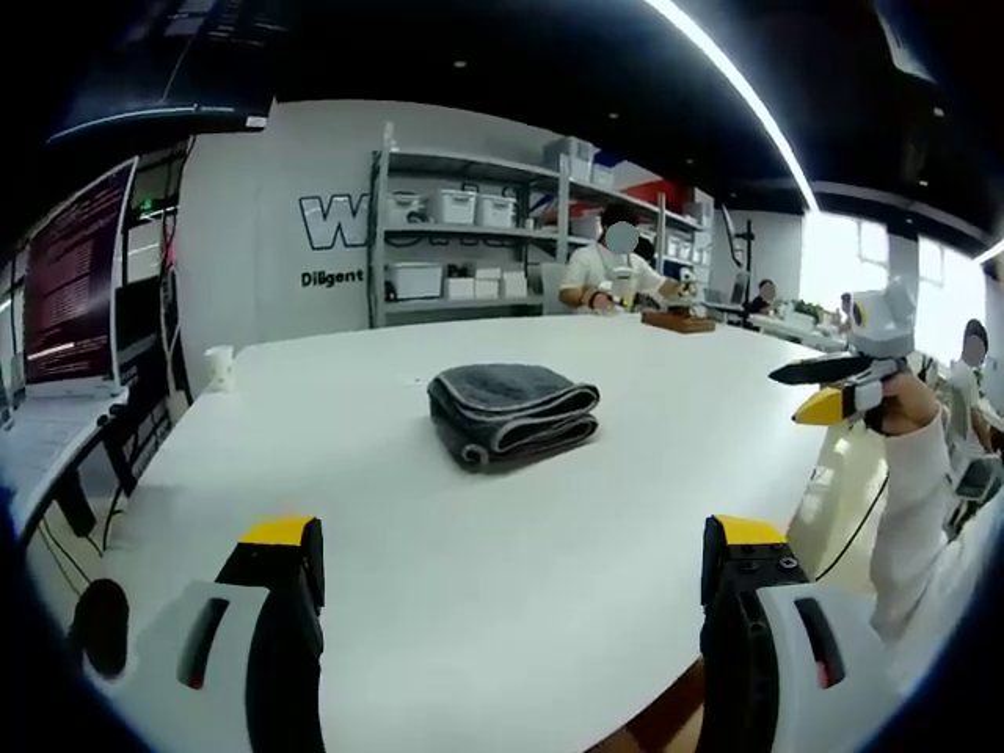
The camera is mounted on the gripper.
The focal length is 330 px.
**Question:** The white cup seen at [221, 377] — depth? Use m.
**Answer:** 0.495 m

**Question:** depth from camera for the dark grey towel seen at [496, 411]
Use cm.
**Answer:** 36.8 cm

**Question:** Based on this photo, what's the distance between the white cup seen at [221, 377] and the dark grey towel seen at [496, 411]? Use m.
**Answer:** 0.590 m

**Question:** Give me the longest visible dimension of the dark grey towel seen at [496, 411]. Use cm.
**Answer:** 21.4 cm

